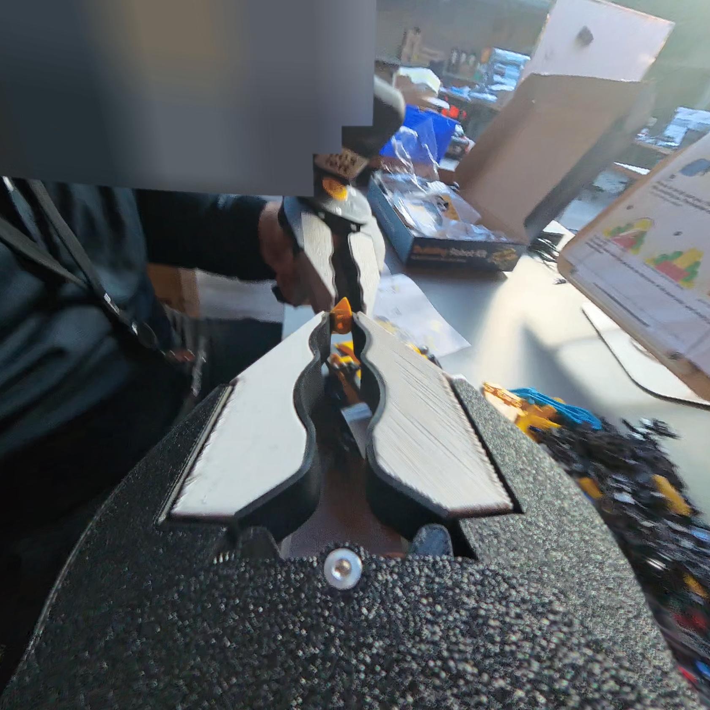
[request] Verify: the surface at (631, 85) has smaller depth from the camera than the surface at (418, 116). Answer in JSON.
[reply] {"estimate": true}
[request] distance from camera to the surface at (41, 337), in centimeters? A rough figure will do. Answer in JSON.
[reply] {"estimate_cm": 25}
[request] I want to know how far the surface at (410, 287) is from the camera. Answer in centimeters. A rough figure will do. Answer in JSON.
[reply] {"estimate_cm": 51}
